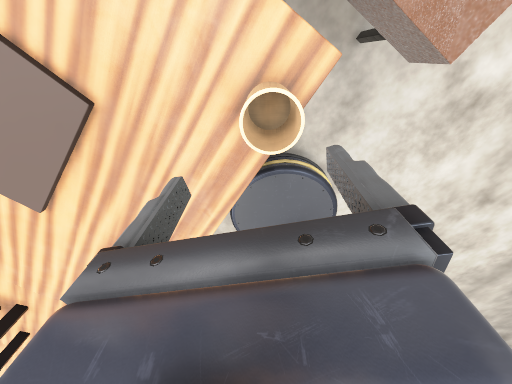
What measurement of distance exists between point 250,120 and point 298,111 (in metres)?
0.091

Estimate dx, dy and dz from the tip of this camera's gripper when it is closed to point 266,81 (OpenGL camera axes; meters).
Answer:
(0.017, 0.144, -0.131)

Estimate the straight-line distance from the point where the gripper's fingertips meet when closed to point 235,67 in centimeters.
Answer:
20.2

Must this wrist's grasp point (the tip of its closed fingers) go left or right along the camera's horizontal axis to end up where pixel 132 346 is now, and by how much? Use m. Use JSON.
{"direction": "left", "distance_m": 0.026}

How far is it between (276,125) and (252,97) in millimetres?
106

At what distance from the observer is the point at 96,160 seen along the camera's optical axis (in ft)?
1.192

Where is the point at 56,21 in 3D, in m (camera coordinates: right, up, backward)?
(-0.254, 0.217, -0.253)

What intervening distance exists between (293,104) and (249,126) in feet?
0.215

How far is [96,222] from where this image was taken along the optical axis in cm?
45.1

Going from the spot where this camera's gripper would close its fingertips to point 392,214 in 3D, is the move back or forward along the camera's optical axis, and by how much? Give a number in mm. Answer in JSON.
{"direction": "back", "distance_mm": 94}

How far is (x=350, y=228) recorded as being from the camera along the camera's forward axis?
0.198 ft

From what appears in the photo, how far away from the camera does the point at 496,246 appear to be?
154.3 cm

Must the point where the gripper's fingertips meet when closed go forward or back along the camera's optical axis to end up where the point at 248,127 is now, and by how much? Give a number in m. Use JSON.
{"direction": "forward", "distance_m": 0.117}

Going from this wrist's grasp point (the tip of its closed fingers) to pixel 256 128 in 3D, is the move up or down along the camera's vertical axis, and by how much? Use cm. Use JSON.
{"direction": "up", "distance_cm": 8.3}

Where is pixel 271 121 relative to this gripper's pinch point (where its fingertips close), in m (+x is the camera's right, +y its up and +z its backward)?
(0.026, 0.096, -0.156)

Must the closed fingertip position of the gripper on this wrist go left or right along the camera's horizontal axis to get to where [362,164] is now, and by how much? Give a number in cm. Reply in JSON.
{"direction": "right", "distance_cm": 6.2}

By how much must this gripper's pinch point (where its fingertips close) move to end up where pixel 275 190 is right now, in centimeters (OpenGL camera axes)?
(9.9, -0.7, -83.1)

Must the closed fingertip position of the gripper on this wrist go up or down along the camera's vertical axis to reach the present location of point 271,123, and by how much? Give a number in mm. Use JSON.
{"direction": "up", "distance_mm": 93}

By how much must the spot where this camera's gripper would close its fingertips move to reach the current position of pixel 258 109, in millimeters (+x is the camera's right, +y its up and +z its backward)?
(6, 111, -147)

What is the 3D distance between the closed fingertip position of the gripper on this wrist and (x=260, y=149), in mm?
103
